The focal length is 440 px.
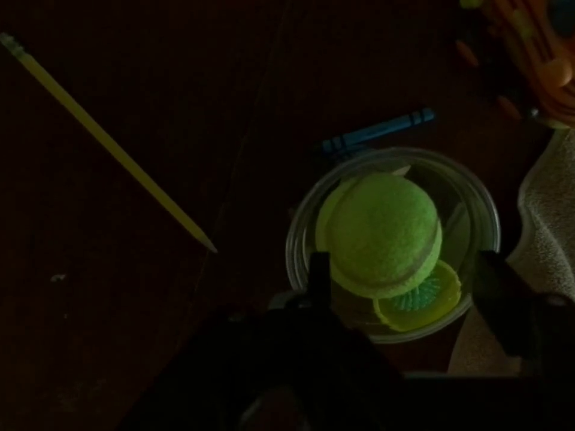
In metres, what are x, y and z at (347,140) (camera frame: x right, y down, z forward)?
(0.039, -0.048, 0.279)

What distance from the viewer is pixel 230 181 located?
29.6cm

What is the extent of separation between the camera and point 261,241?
0.312m

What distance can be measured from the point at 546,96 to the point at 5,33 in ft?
0.995

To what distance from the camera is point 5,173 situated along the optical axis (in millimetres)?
297

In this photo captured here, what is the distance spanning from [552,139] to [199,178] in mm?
233

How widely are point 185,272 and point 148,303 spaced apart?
0.039m

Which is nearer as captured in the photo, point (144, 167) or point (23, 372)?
point (144, 167)

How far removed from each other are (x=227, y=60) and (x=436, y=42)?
12.7 cm

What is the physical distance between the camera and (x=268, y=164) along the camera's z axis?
291 millimetres

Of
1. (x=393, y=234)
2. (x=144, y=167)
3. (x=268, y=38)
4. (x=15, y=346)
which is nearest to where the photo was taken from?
(x=393, y=234)

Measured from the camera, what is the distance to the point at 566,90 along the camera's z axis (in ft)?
0.712

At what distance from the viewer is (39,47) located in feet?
0.884

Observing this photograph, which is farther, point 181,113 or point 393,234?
point 181,113

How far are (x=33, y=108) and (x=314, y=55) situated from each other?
17.4 cm

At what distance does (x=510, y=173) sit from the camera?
11.34 inches

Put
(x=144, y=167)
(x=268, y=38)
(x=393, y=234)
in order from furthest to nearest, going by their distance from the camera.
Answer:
1. (x=144, y=167)
2. (x=268, y=38)
3. (x=393, y=234)

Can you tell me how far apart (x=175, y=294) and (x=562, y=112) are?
277 millimetres

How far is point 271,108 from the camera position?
0.279 metres

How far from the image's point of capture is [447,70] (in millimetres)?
267

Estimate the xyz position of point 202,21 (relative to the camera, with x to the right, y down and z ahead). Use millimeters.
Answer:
(-49, -114, 262)

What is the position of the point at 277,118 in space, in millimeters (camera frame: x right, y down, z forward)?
(-6, -61, 281)

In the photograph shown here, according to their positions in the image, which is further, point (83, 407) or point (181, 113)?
point (83, 407)
